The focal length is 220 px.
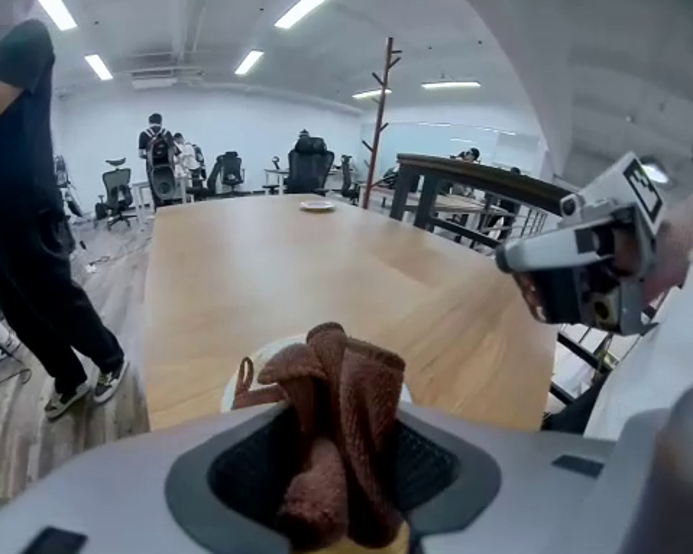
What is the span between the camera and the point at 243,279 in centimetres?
33.2

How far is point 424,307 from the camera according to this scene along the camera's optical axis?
1.115ft

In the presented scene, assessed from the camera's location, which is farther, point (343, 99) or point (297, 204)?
point (343, 99)

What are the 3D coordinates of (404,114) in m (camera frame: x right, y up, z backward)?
(1.557, 4.235, -4.981)

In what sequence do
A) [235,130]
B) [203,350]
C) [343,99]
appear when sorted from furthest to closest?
1. [343,99]
2. [235,130]
3. [203,350]

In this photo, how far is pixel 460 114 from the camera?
4.223 metres

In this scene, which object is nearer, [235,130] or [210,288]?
[210,288]

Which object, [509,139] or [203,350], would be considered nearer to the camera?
[203,350]

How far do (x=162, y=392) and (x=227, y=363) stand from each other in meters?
0.069

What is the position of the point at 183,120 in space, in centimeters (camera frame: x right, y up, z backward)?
(-358.8, 363.6, -360.2)

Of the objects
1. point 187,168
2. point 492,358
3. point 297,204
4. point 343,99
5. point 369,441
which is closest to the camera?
point 369,441

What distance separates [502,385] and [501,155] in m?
5.687

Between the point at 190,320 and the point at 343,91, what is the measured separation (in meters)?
7.087

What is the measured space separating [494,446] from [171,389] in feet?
0.771

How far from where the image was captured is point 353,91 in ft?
16.570

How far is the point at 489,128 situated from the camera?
12.945 ft

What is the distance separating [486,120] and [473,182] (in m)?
5.279

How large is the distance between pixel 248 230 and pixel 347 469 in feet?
1.885

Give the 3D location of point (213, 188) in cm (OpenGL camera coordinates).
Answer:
(-270.8, 187.4, -390.1)

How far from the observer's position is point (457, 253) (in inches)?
24.24

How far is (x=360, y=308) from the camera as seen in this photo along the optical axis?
1.022 feet

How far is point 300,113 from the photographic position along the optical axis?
502.1 centimetres

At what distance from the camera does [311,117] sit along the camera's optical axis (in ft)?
17.140
